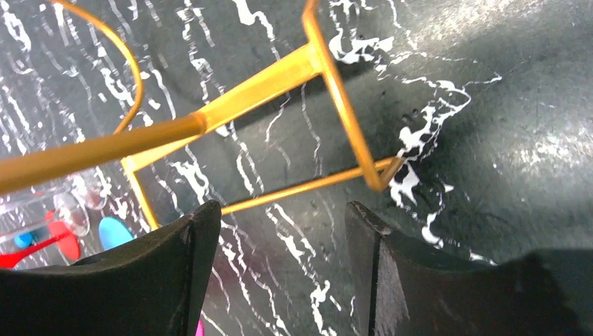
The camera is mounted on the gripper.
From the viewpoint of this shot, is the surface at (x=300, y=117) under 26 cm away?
yep

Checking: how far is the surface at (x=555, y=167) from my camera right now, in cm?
roughly 12.4 cm

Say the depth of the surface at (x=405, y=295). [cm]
roughly 7.0 cm

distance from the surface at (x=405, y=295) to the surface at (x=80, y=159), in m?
roughly 0.111 m

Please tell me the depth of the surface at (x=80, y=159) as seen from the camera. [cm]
roughly 10.4 cm

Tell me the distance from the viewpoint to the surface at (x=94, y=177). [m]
roughly 0.317 m

